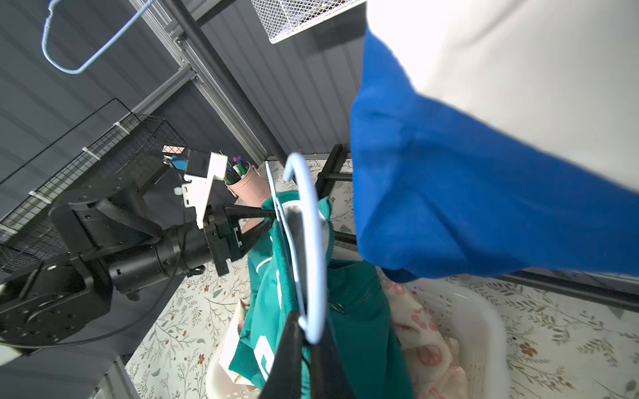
Q: please estimate depth for the surface at x=213, y=309
(Unit: metres) Answer in a sentence.
A: That's 0.559 meters.
Q: Estimate the camera's range to the surface at x=219, y=168. (Unit: metres) Tell me briefly.
A: Maybe 0.275 meters.
Q: Estimate the distance from the camera to the surface at x=101, y=368. (Unit: metres) Answer in a sentence.
A: The depth is 0.594 meters.
Q: How far back from the lens is the surface at x=314, y=364? (Unit: metres) Tell me briefly.
A: 0.067 meters, roughly.
Q: Camera distance of the surface at x=45, y=358? (Unit: metres) Answer in a sentence.
A: I'd estimate 0.517 meters.
Q: Under 0.3 meters from the camera, the surface at x=83, y=35?
A: no
